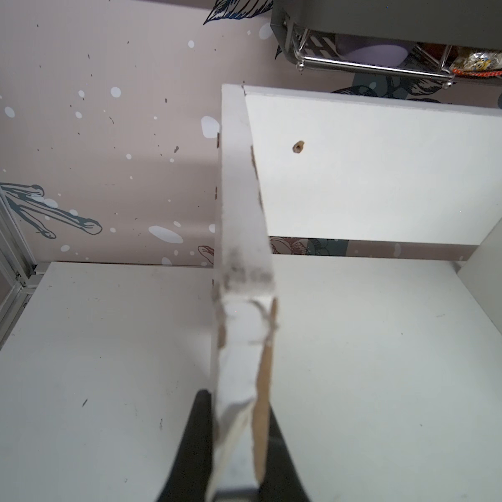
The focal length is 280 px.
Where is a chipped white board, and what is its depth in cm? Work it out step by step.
Pixel: (403, 171)
Opposite edges: (432, 242), (444, 104)
Apparent size = √((444 - 432)² + (242 - 104)²) = 139 px
Physical size ≈ 8.4 cm
Distance = focal length × physical size / apparent size = 280 × 8.4 / 139 = 16.9 cm
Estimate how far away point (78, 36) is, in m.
0.337
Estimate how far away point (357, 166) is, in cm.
15.4
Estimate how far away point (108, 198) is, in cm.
47.2
